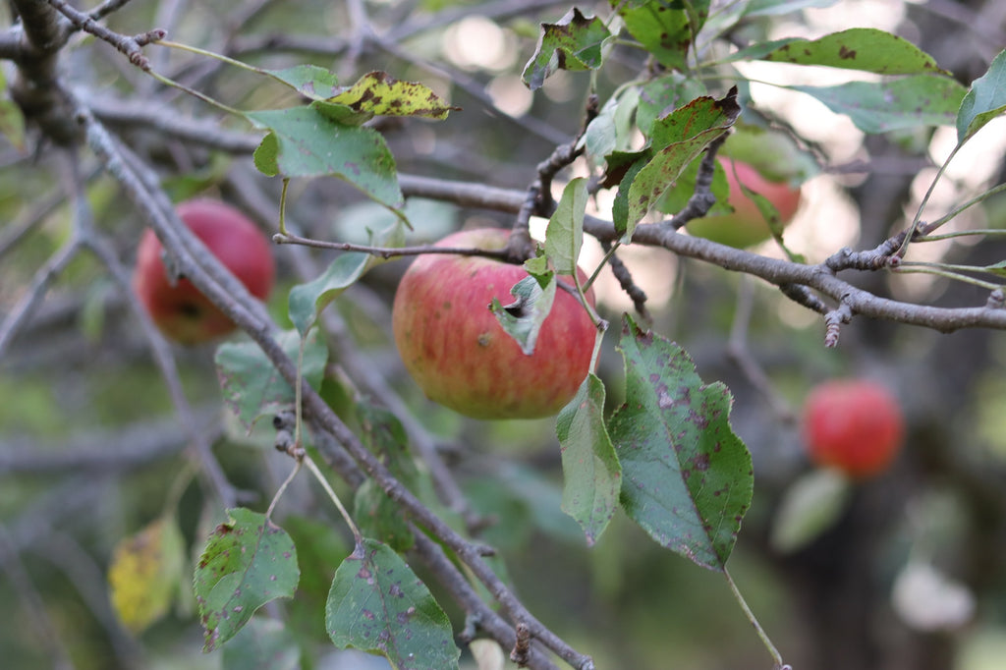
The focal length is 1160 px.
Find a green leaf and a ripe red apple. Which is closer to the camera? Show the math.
Green leaf: pixel (678, 452), depth ≈ 34.3 cm
Ripe red apple: pixel (479, 341), depth ≈ 39.1 cm
Depths: 34.3 < 39.1
Closer to the camera: green leaf
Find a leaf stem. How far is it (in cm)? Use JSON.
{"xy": [211, 55], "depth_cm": 35.8}
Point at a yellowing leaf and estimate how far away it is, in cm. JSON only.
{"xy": [392, 97], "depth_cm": 34.8}
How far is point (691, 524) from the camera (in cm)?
34.5
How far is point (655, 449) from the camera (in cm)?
34.1
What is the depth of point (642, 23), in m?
0.389
